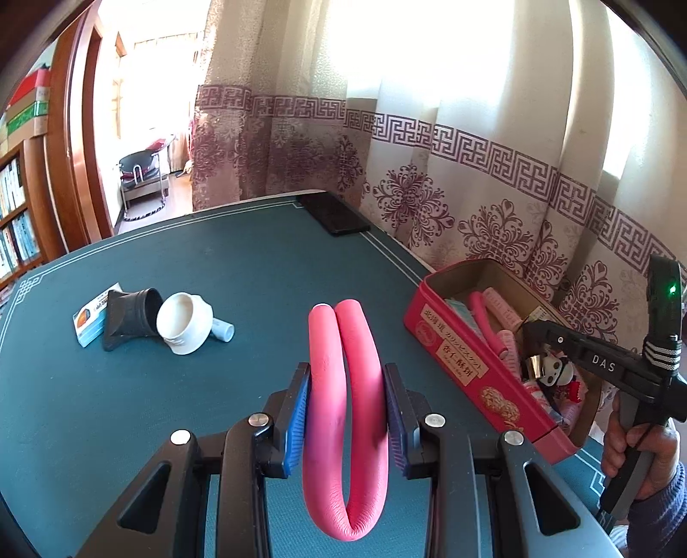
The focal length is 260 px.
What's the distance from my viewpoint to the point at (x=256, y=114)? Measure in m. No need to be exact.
approximately 0.40 meters

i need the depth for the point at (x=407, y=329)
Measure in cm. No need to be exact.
approximately 30 centimeters

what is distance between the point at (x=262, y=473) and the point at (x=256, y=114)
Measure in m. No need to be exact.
approximately 0.55 meters

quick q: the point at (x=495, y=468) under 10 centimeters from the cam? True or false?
true

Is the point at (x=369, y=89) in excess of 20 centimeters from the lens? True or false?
true

